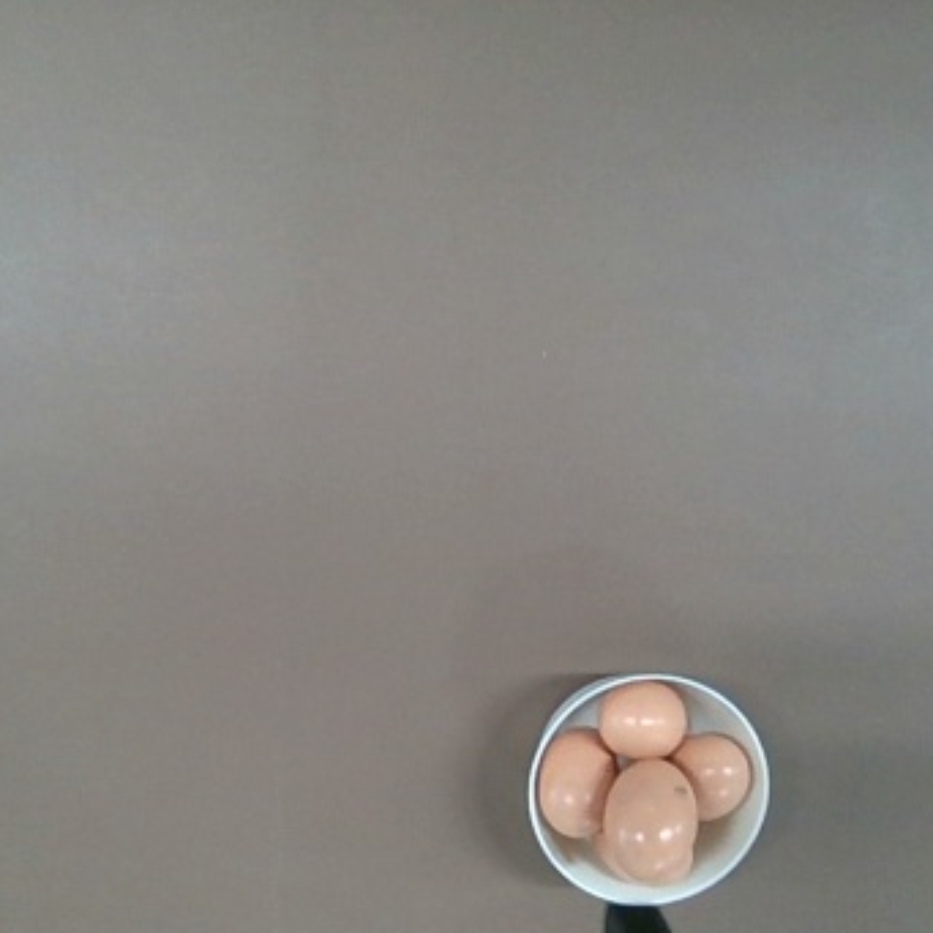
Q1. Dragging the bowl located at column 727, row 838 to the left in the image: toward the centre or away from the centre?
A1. toward the centre

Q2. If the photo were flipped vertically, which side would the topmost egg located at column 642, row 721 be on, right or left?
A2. right

